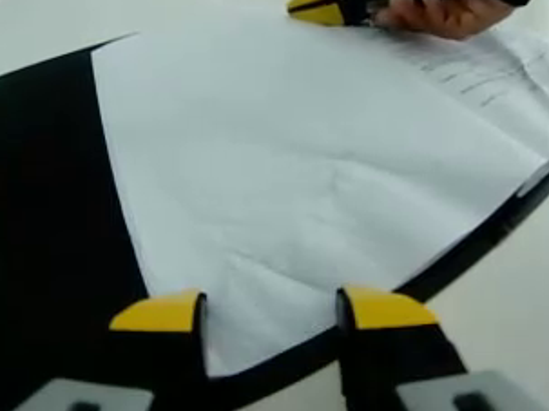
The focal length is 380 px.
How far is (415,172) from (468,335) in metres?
0.079

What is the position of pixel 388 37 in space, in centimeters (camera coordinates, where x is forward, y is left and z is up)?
(26.2, -8.9, 12.6)

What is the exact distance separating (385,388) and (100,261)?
0.393 ft

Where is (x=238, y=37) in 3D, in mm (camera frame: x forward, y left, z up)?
(282, 29, 134)

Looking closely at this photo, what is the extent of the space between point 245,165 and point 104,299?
0.293 feet

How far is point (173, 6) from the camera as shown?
0.369 metres

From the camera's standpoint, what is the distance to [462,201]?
0.152 m

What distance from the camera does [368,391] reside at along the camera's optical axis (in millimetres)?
73

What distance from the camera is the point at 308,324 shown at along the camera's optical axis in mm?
125

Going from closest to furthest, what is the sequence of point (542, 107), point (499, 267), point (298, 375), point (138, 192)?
point (298, 375) < point (499, 267) < point (138, 192) < point (542, 107)

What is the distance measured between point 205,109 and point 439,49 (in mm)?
177

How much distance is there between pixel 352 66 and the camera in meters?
0.236

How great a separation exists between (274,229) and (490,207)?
94 millimetres

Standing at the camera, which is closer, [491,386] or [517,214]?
[491,386]

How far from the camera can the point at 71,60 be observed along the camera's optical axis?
0.928 feet

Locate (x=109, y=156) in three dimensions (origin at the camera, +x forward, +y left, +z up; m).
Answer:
(0.191, 0.089, 0.023)

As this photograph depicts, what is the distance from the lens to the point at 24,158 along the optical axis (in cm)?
19.1

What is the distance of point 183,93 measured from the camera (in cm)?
22.9

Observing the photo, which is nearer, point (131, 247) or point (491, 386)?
point (491, 386)

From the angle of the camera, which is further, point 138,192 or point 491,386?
point 138,192

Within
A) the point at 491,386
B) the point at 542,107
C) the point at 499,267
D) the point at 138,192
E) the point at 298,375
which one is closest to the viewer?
the point at 491,386

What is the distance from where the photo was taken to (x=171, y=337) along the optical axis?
0.092 m

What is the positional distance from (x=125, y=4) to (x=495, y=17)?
0.399 metres
